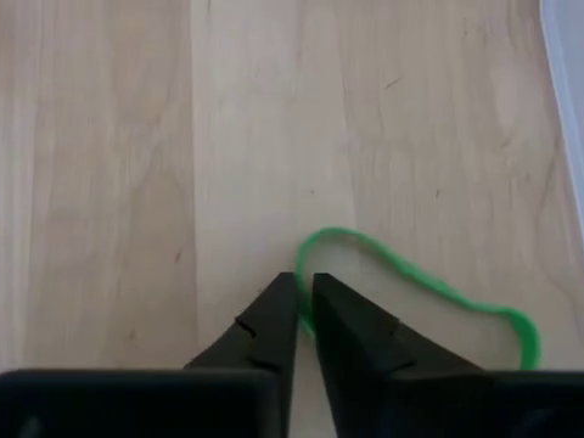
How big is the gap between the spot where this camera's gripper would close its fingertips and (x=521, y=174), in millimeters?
67

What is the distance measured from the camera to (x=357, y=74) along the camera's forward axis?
0.357 feet

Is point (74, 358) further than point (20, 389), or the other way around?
point (74, 358)

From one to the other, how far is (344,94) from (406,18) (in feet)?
0.096

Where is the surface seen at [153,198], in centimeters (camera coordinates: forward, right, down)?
(9.9, -3.6, -0.5)

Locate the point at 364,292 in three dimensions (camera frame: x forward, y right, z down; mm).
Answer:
(102, 18, 19)

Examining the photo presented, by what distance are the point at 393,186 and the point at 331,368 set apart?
4.9cm

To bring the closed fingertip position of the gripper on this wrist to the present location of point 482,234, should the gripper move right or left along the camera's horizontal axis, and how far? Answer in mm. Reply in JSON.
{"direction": "right", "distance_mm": 47}

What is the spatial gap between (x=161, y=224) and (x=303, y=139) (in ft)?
0.142

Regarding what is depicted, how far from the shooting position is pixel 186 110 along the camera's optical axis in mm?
103

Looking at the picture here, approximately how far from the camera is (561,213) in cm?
11.0

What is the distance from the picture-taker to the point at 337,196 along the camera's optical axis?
10.4 centimetres

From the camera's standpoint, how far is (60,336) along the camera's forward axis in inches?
3.62

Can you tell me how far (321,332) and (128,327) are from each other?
0.047 m

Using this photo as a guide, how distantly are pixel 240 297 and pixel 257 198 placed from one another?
0.084 feet

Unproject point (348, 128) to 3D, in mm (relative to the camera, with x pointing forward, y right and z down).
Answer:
(107, 15, -24)

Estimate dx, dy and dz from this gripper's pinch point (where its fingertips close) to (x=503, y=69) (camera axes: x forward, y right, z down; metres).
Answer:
(0.004, 0.056, -0.061)

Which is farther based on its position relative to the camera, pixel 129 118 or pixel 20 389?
pixel 129 118

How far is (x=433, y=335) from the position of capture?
0.102 m

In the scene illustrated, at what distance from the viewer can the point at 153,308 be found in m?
0.095

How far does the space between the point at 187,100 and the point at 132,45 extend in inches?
0.86

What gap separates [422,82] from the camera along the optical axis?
11.1 cm

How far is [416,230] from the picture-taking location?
0.344ft

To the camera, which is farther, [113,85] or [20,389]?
[113,85]
